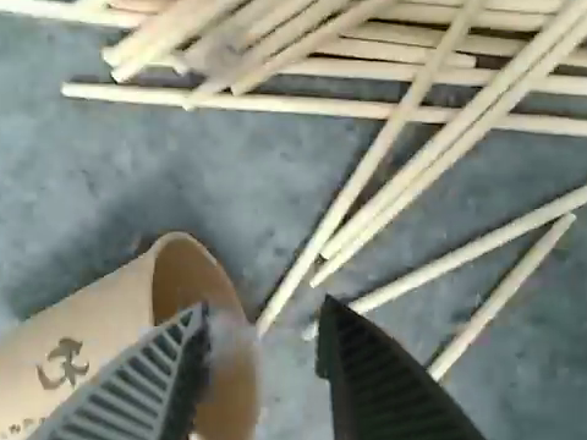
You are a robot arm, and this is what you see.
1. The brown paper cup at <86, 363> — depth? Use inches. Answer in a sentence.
In camera coordinates, the brown paper cup at <86, 363> has a depth of 6.6 in.
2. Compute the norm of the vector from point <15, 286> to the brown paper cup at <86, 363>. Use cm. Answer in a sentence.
distance from point <15, 286> to the brown paper cup at <86, 363> is roughly 7.5 cm
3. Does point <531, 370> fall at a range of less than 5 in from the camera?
no
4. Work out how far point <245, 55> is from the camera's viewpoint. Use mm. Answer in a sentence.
The distance between the lens and point <245, 55> is 188 mm.
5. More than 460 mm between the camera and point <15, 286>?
no
